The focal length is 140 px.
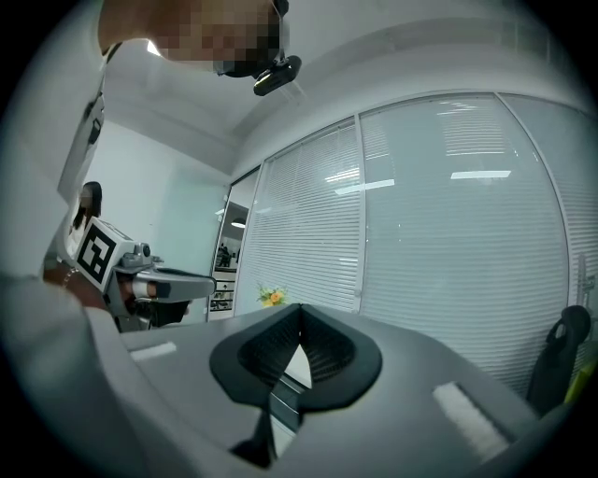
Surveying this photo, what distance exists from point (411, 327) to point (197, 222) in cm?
242.5

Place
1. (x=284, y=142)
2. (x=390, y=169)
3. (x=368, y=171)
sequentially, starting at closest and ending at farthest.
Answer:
(x=390, y=169)
(x=368, y=171)
(x=284, y=142)

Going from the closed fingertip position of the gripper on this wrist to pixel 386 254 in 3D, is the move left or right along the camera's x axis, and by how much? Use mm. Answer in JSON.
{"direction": "right", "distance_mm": 392}

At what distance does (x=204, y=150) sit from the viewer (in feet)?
6.041

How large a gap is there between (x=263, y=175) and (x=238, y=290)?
1.231 m

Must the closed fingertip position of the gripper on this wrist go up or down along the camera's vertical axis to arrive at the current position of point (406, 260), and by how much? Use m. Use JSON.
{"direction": "down", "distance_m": 0.051}

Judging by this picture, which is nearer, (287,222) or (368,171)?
(368,171)

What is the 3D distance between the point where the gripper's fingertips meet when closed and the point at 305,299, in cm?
74.9

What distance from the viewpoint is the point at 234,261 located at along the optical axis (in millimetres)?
2263

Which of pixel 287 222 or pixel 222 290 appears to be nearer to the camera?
pixel 287 222

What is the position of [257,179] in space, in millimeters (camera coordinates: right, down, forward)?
(-468, -630, 1472)

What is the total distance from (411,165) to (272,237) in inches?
40.34

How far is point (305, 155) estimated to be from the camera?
1125 millimetres

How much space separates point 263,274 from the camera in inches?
42.03

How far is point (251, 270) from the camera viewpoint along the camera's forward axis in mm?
1183

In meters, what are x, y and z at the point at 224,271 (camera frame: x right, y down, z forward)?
(-1.257, 0.588, 2.171)

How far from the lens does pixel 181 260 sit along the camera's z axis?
1586 millimetres

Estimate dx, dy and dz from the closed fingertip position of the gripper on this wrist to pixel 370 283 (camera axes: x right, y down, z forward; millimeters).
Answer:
(326, 159, 472)

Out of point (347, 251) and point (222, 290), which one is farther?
point (222, 290)

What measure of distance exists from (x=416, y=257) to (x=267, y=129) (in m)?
2.305

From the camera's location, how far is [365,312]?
1.823 ft

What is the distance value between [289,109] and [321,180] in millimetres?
1515

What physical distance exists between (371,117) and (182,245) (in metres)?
2.473

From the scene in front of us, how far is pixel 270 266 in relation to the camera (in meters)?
1.043

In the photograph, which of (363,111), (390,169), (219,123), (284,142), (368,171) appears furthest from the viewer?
(219,123)

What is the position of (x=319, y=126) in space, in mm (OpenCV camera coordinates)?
(170, -959, 1042)

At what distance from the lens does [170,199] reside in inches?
58.54
